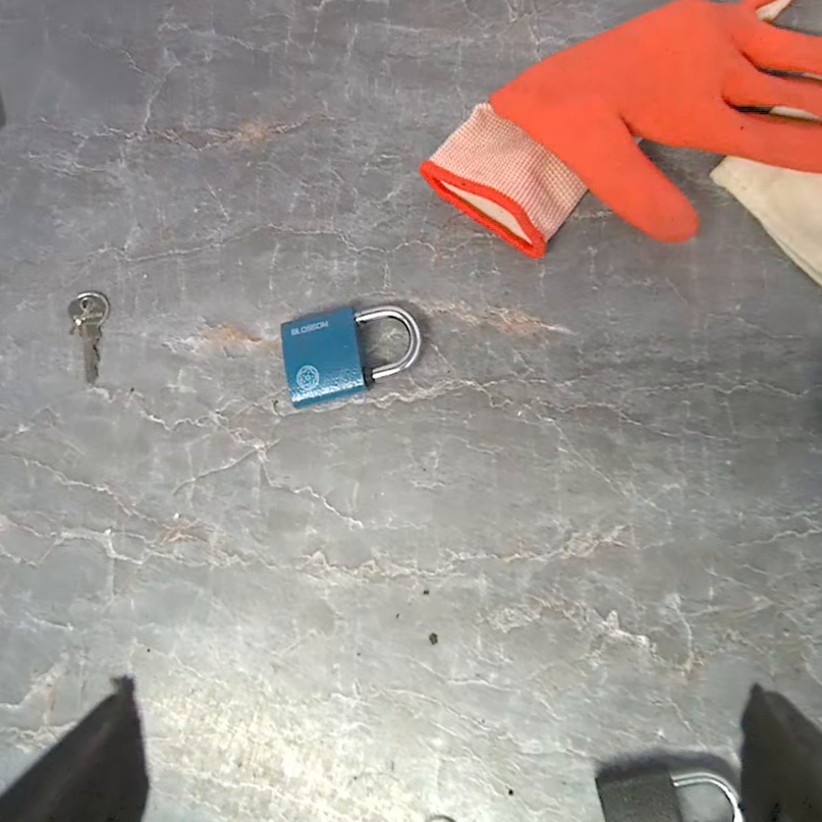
Sweeping a sheet leftward across the whole view, which ends up covered first: the blue padlock or the small silver key at (x=87, y=310)?
the blue padlock
After a quarter turn clockwise, is the small silver key at (x=87, y=310) below or above the blue padlock?
above
